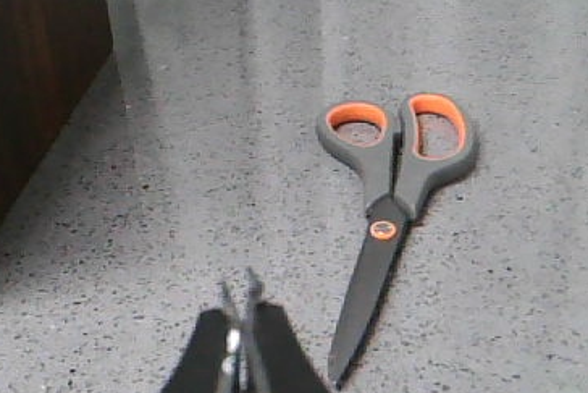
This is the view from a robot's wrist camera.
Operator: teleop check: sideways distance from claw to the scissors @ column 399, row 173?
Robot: right 0.076m
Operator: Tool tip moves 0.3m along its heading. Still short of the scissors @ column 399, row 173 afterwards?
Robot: no
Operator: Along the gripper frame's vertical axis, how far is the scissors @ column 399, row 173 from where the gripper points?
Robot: down 0.068m
